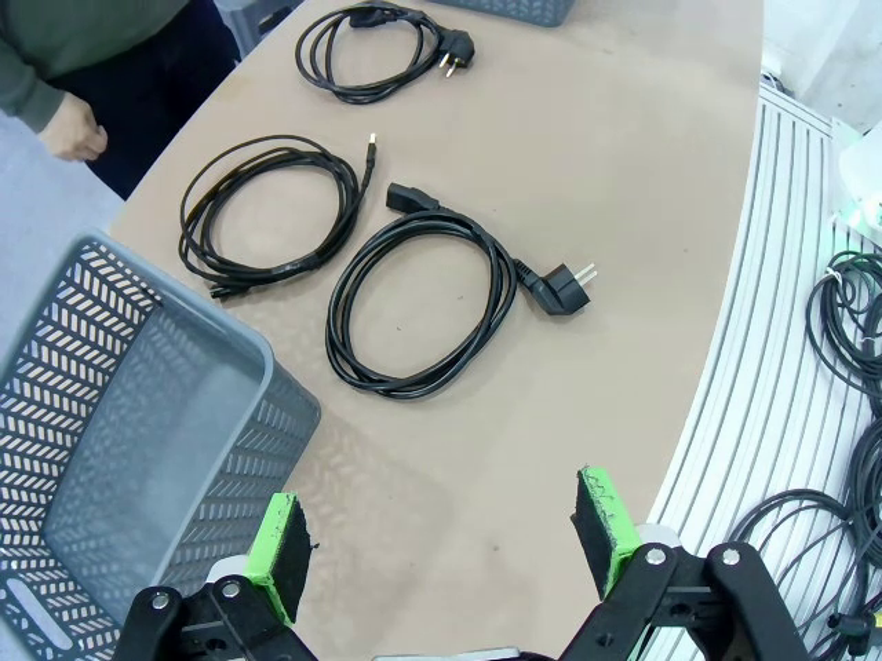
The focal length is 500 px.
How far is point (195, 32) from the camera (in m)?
0.64
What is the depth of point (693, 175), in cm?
42.4
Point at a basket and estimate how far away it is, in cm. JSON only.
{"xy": [155, 423], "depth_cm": 38.4}
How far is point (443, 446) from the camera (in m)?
0.37
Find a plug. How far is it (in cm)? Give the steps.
Position in the image: (558, 292)
Edges: (553, 314), (555, 269)
Size in the image = sqrt((555 - 553)^2 + (314 - 269)^2) = 45 px
Real size ≈ 3.5 cm
Depth = focal length * real size / size in the image = 500 * 3.5 / 45 = 38.9 cm
